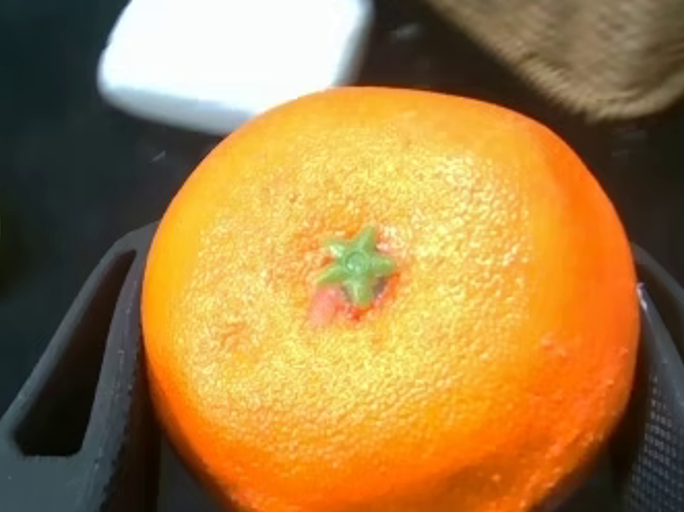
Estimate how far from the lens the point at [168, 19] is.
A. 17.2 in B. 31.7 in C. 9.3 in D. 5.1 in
C.
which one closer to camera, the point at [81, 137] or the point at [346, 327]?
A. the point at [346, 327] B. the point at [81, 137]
A.
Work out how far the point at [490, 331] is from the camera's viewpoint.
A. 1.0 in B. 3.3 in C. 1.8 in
B.
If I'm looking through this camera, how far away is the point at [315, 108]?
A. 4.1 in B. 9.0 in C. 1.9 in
A.
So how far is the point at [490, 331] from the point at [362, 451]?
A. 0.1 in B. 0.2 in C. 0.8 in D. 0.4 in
C.
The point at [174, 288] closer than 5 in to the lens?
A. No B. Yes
B.
